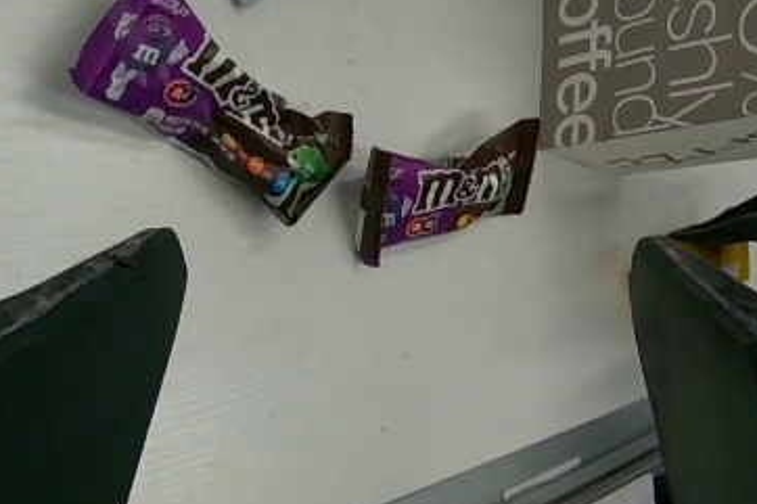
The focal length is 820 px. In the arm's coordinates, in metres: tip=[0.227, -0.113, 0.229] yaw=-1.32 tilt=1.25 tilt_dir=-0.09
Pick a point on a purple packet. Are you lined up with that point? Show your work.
Purple packet: at (147, 61)
Going straight down, the gripper lands at: (5, 295)
Gap right in the picture: about 0.032 m
Gap up in the picture: about 0.090 m
Picture right, in the arm's axes = (cos(yaw), sin(yaw)) = (cos(-1.32), sin(-1.32)) = (0.248, -0.969)
Picture up, in the arm's axes = (-sin(yaw), cos(yaw)) = (0.969, 0.248)
Move = gap right * picture right + gap up * picture up = 0.032 * (0.248, -0.969) + 0.090 * (0.969, 0.248) = (0.095, -0.009) m
Target = tip + move = (0.227, -0.113) + (0.095, -0.009) = (0.322, -0.122) m
Distance to move = sqrt(0.095^2 + (-0.009)^2) = 0.095 m
Lined up (within 0.02 m)? 0.095 >= 0.02, so no
